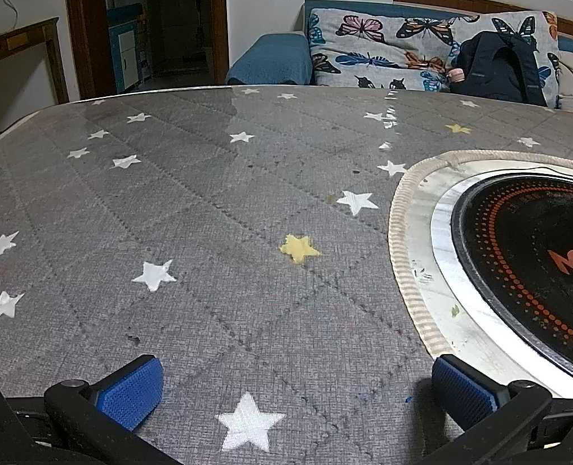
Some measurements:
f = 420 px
Measure the straight-line distance from the surface at column 204, row 233 to the surface at column 9, row 329. (Unit: m) Roughly is fine. Reply in plain English.
Going straight from the surface at column 204, row 233 to the surface at column 9, row 329 covers 0.11 m.

please estimate depth for the surface at column 346, row 388
(Unit: m) Roughly is fine. Reply in plain English.
In camera coordinates, the surface at column 346, row 388 has a depth of 0.14 m.

Less than 4.1 m between the lens and the surface at column 298, row 23?
Yes

Depth to the surface at column 206, row 382, please. (Unit: m) Roughly is fine. Reply in plain English.
Along the camera's viewing axis, the surface at column 206, row 382 is 0.14 m out.

Measure the straight-line distance from the surface at column 522, row 346 to the surface at column 298, row 23. (Unit: m) Roughly is fine. Reply in plain English.
The distance of the surface at column 522, row 346 from the surface at column 298, row 23 is about 1.81 m.

At what distance from the camera does the surface at column 369, row 338 appear in m? Roughly is fine. Reply in plain English.
Measured from the camera, the surface at column 369, row 338 is 0.16 m away.

When you look at this photo, can you tell me which of the two, the surface at column 9, row 329 or the surface at column 204, row 233, is positioned farther away from the camera that took it? Reply in plain English.
Measured from the camera, the farther of the surface at column 9, row 329 and the surface at column 204, row 233 is the surface at column 204, row 233.

How far is the surface at column 346, row 388 to the surface at column 206, row 382 in m? Roughly is fine. Reply in plain English.
distance from the surface at column 346, row 388 to the surface at column 206, row 382 is roughly 0.05 m

